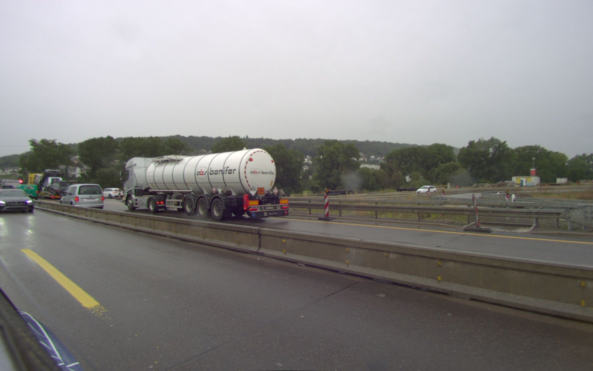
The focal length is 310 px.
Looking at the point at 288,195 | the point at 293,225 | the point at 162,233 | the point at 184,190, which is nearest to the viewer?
the point at 162,233

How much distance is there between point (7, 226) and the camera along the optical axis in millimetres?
13150

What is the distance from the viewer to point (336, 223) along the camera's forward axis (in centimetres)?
1298

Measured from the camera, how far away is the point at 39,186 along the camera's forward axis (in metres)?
43.6

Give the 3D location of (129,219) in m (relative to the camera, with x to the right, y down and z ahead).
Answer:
(-6.12, 1.30, 11.60)

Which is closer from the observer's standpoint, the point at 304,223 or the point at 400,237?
the point at 400,237

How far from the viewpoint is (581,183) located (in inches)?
2913

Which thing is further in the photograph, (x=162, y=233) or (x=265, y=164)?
(x=265, y=164)

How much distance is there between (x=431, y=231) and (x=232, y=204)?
8072 millimetres

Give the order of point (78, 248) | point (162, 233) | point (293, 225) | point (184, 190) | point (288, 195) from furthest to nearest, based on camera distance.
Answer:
point (184, 190)
point (288, 195)
point (293, 225)
point (162, 233)
point (78, 248)

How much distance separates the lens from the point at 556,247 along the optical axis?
721 centimetres

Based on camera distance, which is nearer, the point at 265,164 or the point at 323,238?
the point at 265,164

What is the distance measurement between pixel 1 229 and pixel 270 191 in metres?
10.6

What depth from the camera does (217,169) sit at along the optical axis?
48.5ft

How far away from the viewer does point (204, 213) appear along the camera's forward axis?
15.1 m

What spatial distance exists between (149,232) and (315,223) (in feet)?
20.7

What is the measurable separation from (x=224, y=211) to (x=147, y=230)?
4.28 metres

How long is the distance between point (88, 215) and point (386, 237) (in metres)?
14.0

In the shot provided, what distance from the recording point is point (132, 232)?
425 inches

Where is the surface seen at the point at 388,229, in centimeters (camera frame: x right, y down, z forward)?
(345, 157, 1102)

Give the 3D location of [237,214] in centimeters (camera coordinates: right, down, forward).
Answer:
(-241, 129, 1369)

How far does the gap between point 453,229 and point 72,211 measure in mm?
18843

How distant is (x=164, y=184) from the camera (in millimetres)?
18694
